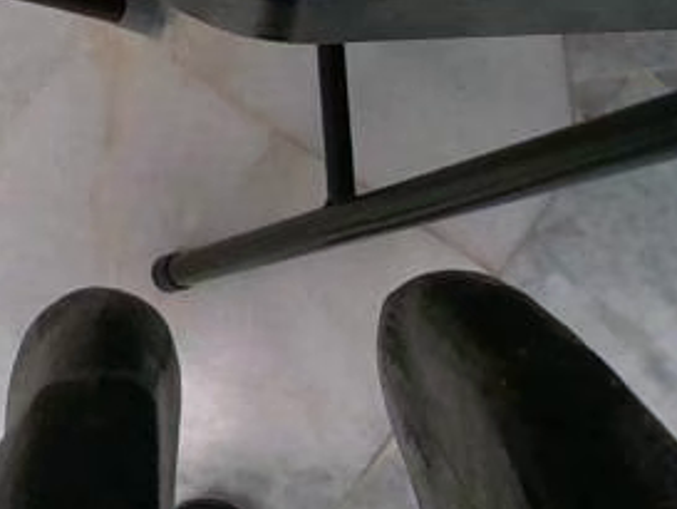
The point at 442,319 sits 9.6 cm from the camera.
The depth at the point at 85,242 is 63.3 cm.
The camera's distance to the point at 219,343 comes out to 64.0 cm.
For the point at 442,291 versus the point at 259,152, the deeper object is the point at 259,152.
